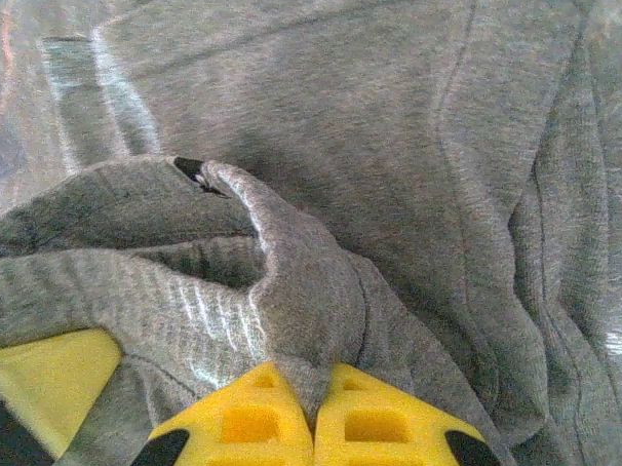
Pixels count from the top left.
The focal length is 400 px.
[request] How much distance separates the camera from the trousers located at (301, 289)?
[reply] approximately 91 mm
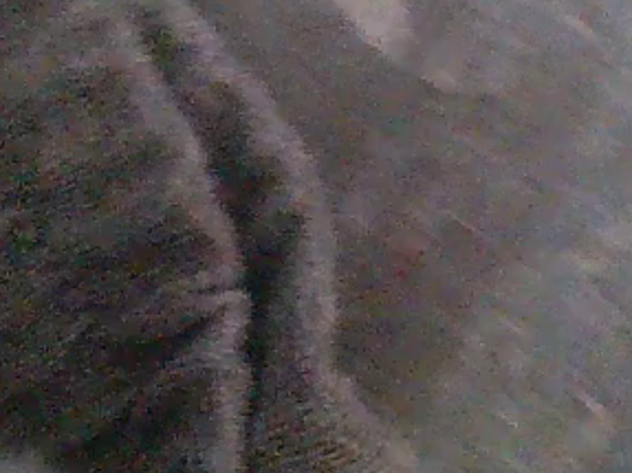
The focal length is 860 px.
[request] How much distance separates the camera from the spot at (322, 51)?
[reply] approximately 82 mm
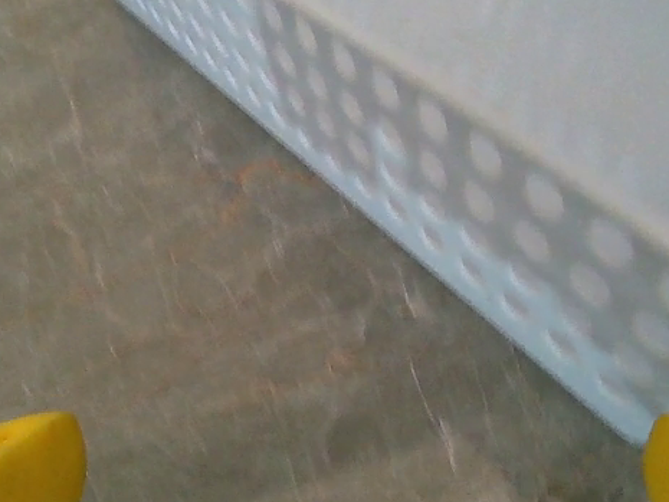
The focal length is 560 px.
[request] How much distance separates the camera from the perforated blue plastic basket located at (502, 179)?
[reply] approximately 109 mm
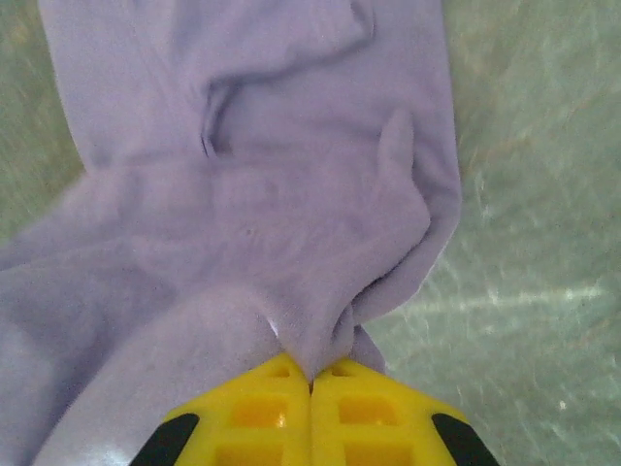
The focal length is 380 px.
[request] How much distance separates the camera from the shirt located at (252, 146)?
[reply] approximately 224 mm
